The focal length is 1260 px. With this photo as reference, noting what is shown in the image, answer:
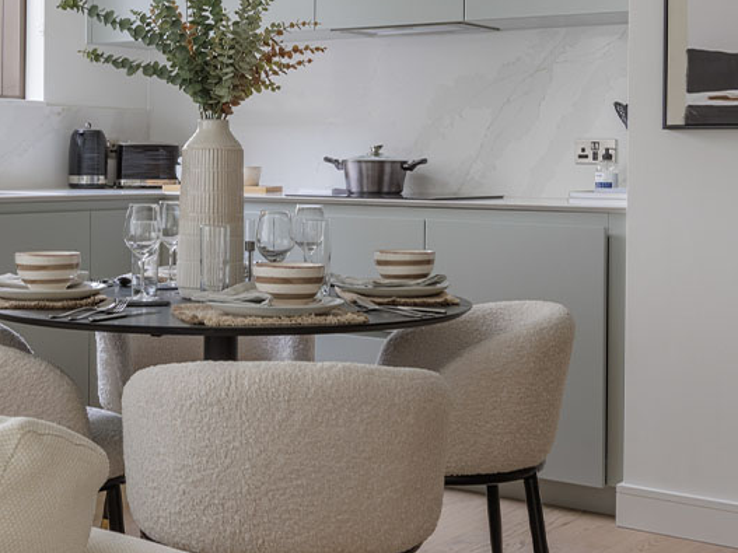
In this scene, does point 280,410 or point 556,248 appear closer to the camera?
point 280,410

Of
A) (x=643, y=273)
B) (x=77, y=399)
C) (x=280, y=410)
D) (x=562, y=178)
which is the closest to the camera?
(x=280, y=410)

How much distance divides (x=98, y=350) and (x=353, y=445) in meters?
1.34

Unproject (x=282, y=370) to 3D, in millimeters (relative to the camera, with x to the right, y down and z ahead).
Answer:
(-146, 154, 2115)

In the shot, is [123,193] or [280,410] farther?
[123,193]

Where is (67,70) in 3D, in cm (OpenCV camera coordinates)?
(-127, -87, 520)

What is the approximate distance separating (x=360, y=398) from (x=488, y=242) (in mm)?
2052

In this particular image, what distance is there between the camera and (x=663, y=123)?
3.76m

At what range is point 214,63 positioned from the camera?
279 centimetres

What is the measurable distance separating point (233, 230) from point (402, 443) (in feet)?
2.57

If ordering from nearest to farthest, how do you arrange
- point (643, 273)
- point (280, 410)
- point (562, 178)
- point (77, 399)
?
1. point (280, 410)
2. point (77, 399)
3. point (643, 273)
4. point (562, 178)

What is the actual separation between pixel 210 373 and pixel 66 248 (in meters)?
2.57

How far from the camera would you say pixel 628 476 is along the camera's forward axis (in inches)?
155

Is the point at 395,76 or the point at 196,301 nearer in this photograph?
the point at 196,301

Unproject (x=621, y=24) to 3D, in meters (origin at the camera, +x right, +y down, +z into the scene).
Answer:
(0.88, -0.88, 4.45)

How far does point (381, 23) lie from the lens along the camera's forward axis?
451 centimetres

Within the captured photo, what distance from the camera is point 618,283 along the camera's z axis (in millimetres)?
3951

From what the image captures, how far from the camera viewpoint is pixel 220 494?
2.14m

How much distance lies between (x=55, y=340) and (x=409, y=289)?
2185 mm

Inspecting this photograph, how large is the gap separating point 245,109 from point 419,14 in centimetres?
119

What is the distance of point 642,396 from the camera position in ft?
12.7

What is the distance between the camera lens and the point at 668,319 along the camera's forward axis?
3818 mm

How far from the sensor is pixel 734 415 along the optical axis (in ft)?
12.3
